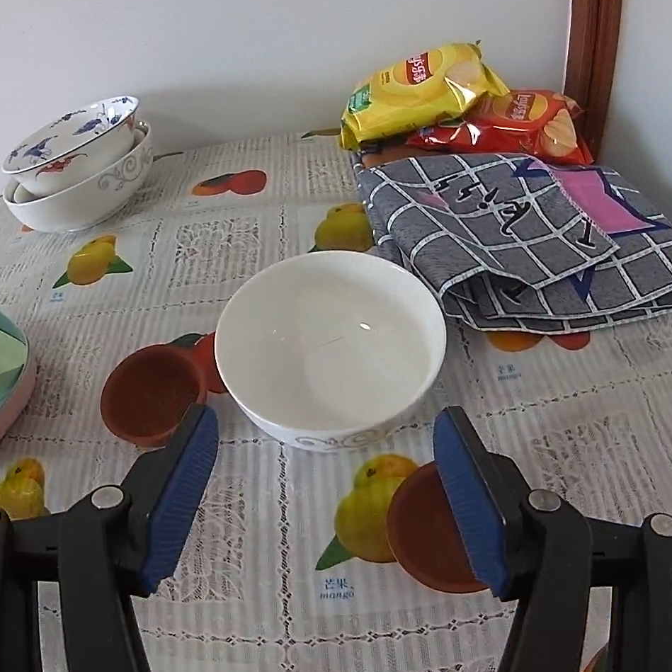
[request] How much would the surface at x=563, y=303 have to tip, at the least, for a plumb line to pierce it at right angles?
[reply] About 8 degrees.
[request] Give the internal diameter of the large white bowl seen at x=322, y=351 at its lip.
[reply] About 11.3 cm.
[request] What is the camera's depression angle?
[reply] About 51 degrees.
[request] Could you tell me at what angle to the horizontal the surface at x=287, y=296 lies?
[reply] About 55 degrees.
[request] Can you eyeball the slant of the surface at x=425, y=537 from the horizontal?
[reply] About 27 degrees.
